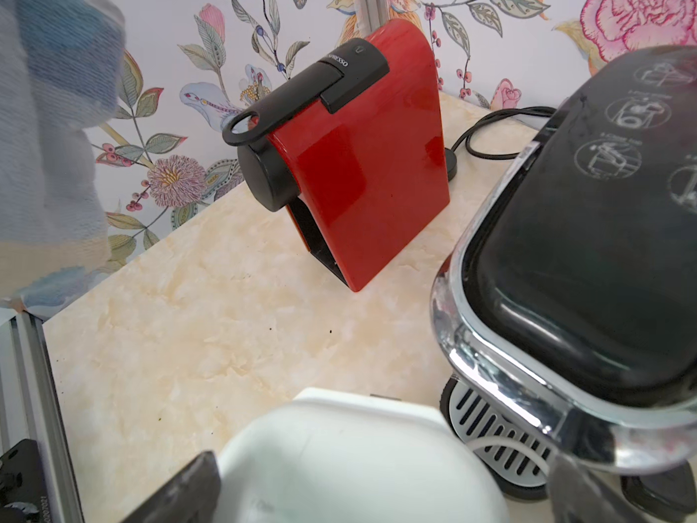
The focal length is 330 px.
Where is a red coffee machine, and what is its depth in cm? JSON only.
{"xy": [340, 146], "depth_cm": 28.8}
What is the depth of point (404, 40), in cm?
28.7
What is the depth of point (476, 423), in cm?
27.9
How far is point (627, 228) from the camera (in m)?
0.103
